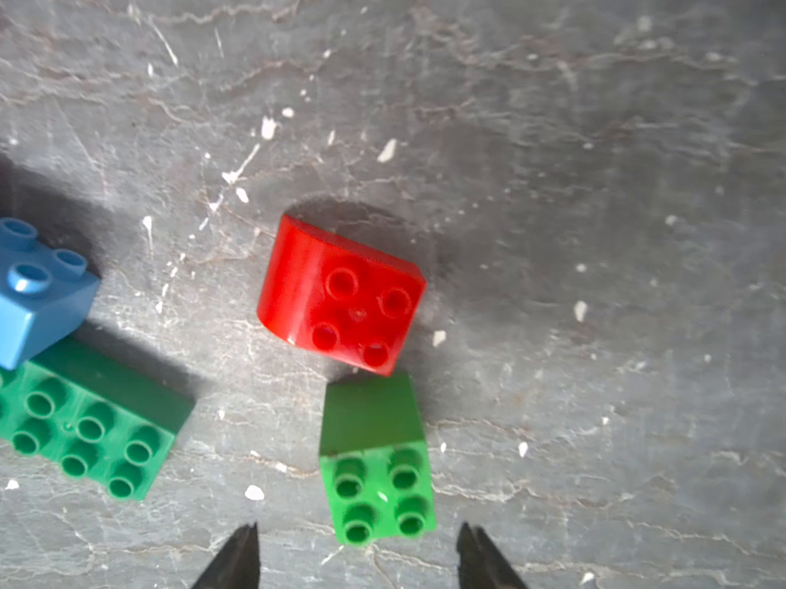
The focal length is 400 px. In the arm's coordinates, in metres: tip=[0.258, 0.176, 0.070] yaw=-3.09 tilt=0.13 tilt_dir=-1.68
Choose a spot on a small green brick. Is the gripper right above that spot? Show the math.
Small green brick: at (376, 472)
Spot straight below the gripper: (366, 478)
Error right in the picture ~ 0.003 m
Error up in the picture ~ 0.000 m
Picture right, in the arm's axes = (cos(yaw), sin(yaw)) = (cos(-3.09), sin(-3.09)) = (-0.999, -0.052)
Picture up, in the arm's axes = (-sin(yaw), cos(yaw)) = (0.052, -0.999)
Move = error right * picture right + error up * picture up = 0.003 * (-0.999, -0.052) + 0.000 * (0.052, -0.999) = (-0.003, 0.000) m
Target = tip + move = (0.258, 0.176) + (-0.003, 0.000) = (0.255, 0.176) m
Distance to move = sqrt((-0.003)**2 + 0.000**2) = 0.003 m
Lined up (within 0.02 m)? 0.003 < 0.02, so yes
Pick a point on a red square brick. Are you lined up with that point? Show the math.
Red square brick: at (343, 295)
Spot straight below the gripper: (366, 478)
Error right in the picture ~ -0.007 m
Error up in the picture ~ 0.046 m
Picture right, in the arm's axes = (cos(yaw), sin(yaw)) = (cos(-3.09), sin(-3.09)) = (-0.999, -0.052)
Picture up, in the arm's axes = (-sin(yaw), cos(yaw)) = (0.052, -0.999)
Move = error right * picture right + error up * picture up = -0.007 * (-0.999, -0.052) + 0.046 * (0.052, -0.999) = (0.009, -0.046) m
Target = tip + move = (0.258, 0.176) + (0.009, -0.046) = (0.267, 0.130) m
Distance to move = sqrt(0.009**2 + (-0.046)**2) = 0.047 m
Lined up (within 0.02 m)? 0.047 >= 0.02, so no
